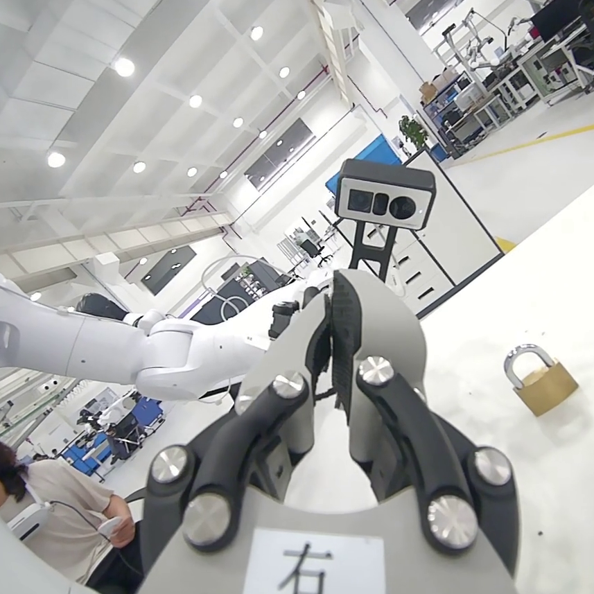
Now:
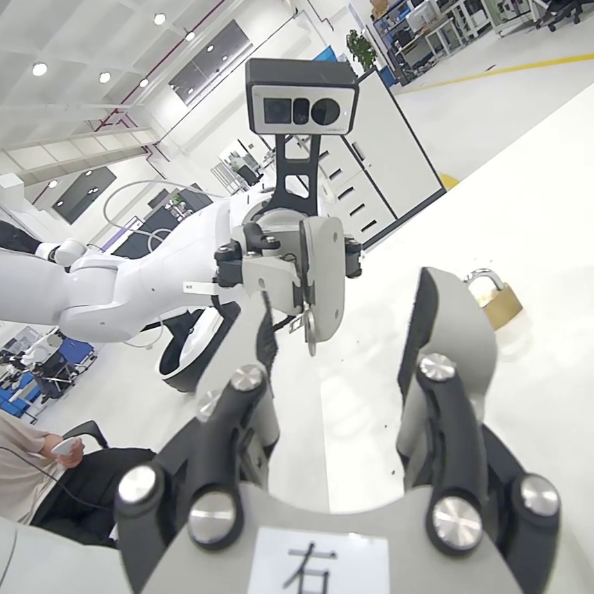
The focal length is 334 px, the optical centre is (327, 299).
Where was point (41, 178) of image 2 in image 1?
[134, 256]
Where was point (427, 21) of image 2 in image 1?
[474, 101]
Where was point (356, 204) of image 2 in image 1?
[412, 272]
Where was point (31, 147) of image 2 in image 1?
[128, 231]
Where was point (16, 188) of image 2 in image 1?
[112, 265]
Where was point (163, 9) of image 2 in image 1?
[241, 114]
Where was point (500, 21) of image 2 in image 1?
[548, 91]
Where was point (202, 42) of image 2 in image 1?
[273, 138]
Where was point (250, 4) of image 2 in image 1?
[313, 104]
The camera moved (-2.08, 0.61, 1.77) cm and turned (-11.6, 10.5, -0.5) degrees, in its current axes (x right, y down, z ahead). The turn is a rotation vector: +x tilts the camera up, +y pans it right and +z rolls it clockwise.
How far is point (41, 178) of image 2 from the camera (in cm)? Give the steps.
In image 1: (134, 256)
Lens distortion: too large to triangulate
Depth ≈ 474.7 cm
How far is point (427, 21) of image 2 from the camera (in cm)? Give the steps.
In image 1: (474, 101)
Lens distortion: too large to triangulate
Depth ≈ 497.2 cm
